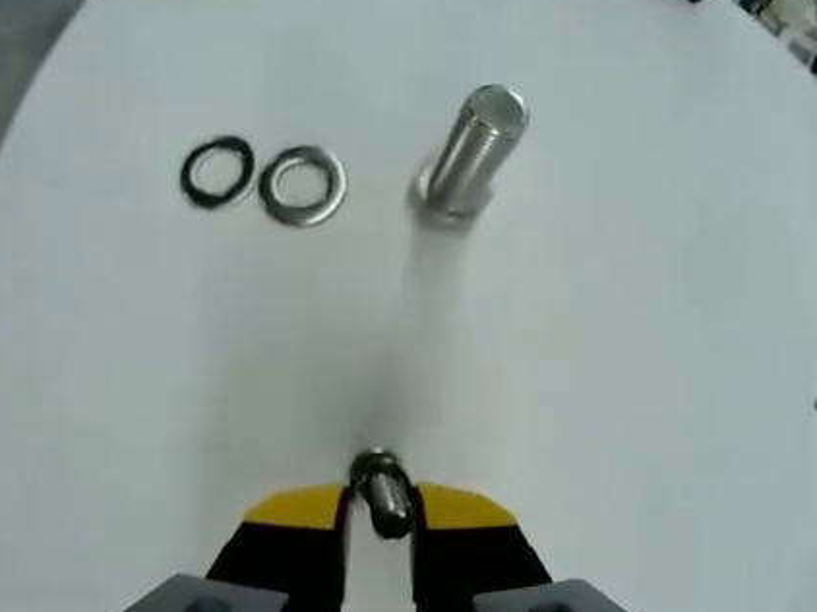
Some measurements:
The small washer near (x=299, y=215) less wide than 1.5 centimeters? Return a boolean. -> False
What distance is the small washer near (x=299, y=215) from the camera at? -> Looking through the camera, the small washer near (x=299, y=215) is about 0.157 meters away.
